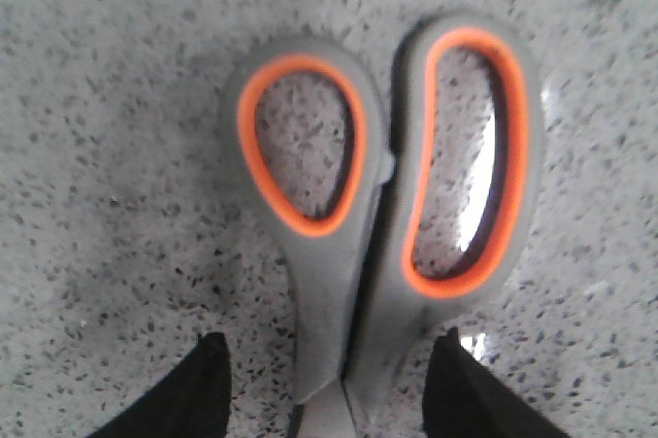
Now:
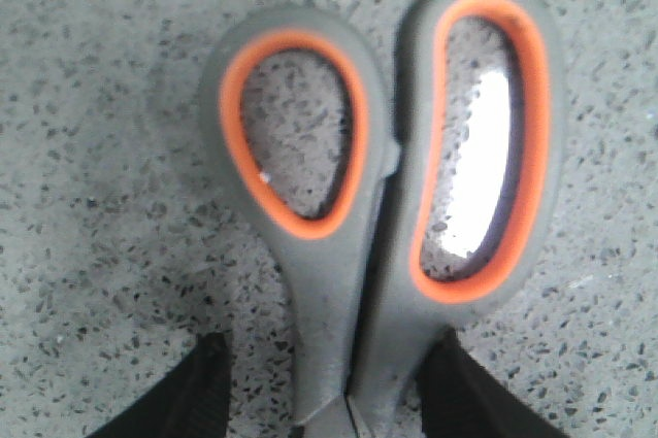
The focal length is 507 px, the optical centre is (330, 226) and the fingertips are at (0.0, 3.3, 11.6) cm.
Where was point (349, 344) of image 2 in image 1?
[346, 332]
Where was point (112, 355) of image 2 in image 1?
[130, 338]
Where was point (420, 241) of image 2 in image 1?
[411, 242]
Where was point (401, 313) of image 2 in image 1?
[394, 306]
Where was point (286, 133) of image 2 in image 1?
[286, 142]
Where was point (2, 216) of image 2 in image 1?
[35, 214]
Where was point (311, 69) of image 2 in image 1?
[309, 87]
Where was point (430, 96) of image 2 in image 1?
[422, 115]
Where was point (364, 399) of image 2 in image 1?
[359, 382]
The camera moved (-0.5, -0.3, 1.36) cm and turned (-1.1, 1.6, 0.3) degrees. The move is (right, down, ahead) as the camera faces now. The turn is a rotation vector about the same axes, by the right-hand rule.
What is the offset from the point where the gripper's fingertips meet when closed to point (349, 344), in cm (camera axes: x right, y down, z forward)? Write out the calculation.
Match in image 1: (346, 332)
Lens distortion: small
Without the rotation = (346, 332) rotated by (1.1, -1.6, -0.3) degrees = (332, 322)
Shift in y = 322 - 344 = -22 px
Pixels from centre = 322 - 226 = 96 px
Depth = (focal length · move down - pixels from centre · move ahead) / shift = (507 · (-0.3) - 96 · 1.36) / (-22) = (-152.1 - 130.56) / (-22) = -282.66 / (-22) = 12.8 cm
Right of the camera = (x - centre x) · depth / focal length = (349 - 330) · 12.8 / 507 = 0.5 cm
Down from the camera = (y - centre y) · depth / focal length = (344 - 226) · 12.8 / 507 = 3.0 cm
Offset = (right, down, depth) - fingertips = (0.5, 3.0, 12.8) - (0.0, 3.3, 11.6) = (0.5, -0.3, 1.2) cm
Would closing now pinch that exact spot? maybe
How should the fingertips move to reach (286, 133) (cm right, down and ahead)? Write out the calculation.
Match in image 1: (286, 142)
Lens distortion: small
Without the rotation = (286, 142) rotated by (1.1, -1.6, -0.3) degrees = (271, 132)
Shift in x = 271 - 286 = -15 px
Pixels from centre = 271 - 330 = -59 px
Depth = (focal length · move right - pixels from centre · move ahead) / shift = (507 · (-0.5) - (-59) · 1.36) / (-15) = (-253.5 - (-80.24)) / (-15) = -173.26 / (-15) = 11.6 cm
Right of the camera = (x - centre x) · depth / focal length = (286 - 330) · 11.6 / 507 = -1.0 cm
Down from the camera = (y - centre y) · depth / focal length = (133 - 226) · 11.6 / 507 = -2.1 cm
Offset = (right, down, depth) - fingertips = (-1.0, -2.1, 11.6) - (0.0, 3.3, 11.6) = (-1.0, -5.4, 0.0) cm
Would closing now pinch that exact spot? no
